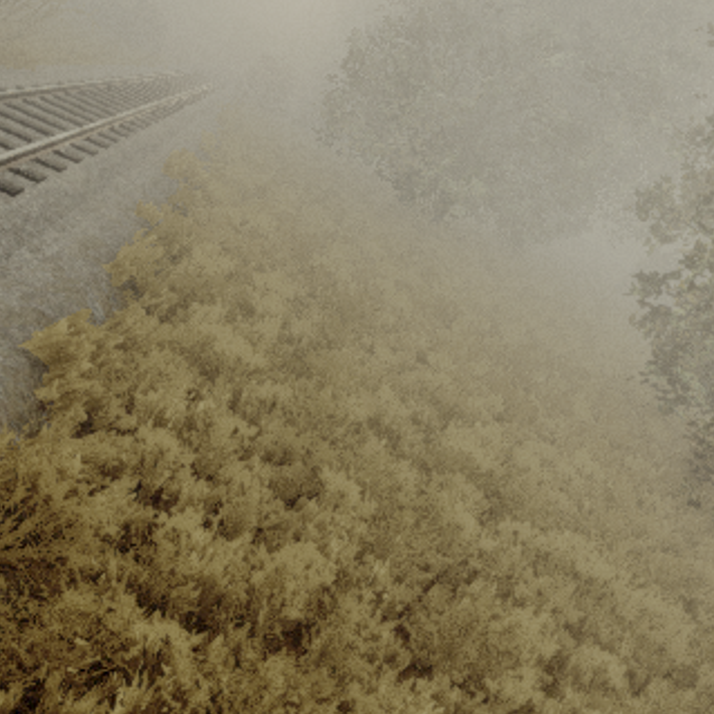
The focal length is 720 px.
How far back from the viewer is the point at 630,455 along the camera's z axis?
38.3 ft

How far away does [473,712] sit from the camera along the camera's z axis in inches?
216

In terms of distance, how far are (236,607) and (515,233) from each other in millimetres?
27623

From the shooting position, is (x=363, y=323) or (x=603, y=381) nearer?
(x=363, y=323)

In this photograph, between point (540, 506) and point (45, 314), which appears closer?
point (45, 314)

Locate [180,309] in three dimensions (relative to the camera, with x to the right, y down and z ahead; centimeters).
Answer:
(-230, -65, 911)

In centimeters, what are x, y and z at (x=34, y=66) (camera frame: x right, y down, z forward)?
(-857, -776, 1775)

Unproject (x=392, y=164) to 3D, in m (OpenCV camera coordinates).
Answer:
(1.21, -6.82, 24.48)

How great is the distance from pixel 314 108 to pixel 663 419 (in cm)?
3265

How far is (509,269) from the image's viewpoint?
1007 inches

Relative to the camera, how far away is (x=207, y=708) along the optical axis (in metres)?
4.48

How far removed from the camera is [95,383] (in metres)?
6.26

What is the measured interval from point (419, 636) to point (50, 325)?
413 centimetres

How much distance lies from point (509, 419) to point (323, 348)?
119 inches

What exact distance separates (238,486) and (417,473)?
2.83 metres

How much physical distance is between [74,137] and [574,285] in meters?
23.2

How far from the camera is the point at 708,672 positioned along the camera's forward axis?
694 cm

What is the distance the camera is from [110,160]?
12.6m

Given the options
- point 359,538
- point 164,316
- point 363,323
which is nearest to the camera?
point 359,538

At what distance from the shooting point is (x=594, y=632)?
712cm

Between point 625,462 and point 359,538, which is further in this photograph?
point 625,462

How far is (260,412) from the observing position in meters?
7.72

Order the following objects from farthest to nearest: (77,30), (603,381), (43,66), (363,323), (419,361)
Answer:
(77,30) → (43,66) → (603,381) → (419,361) → (363,323)
